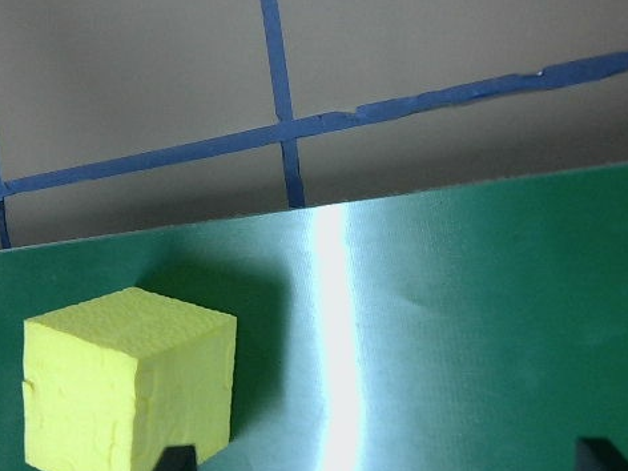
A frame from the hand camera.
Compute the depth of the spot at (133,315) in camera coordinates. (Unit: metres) About 0.261 m
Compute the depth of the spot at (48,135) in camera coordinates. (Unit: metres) About 0.416 m
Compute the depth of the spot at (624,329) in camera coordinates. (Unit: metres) About 0.192 m
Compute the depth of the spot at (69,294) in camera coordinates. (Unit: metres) About 0.316 m
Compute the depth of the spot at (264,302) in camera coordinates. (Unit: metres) About 0.258 m
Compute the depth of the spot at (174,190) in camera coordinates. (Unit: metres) About 0.369 m
